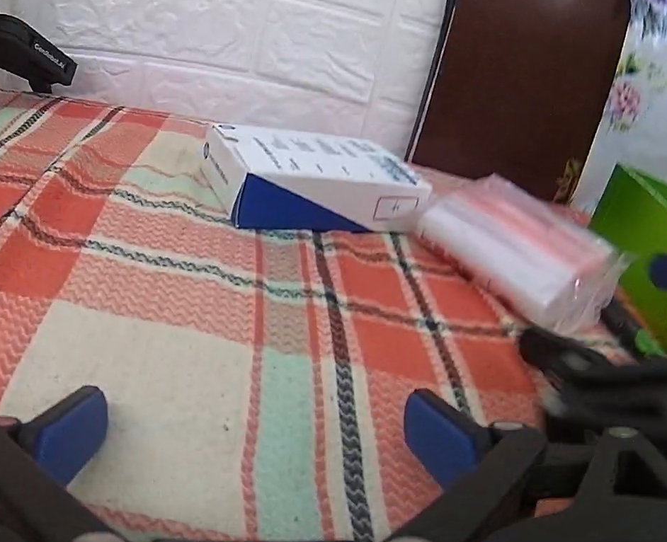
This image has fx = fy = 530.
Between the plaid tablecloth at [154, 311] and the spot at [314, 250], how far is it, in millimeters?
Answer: About 96 millimeters
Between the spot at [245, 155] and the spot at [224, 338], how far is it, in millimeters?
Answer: About 107 millimeters
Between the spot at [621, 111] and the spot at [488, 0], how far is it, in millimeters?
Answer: About 170 millimeters
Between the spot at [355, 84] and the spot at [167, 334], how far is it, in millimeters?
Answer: About 318 millimeters
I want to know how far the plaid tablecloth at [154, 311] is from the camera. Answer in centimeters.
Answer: About 18.5 centimeters
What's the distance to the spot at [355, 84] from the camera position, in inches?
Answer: About 16.8 inches
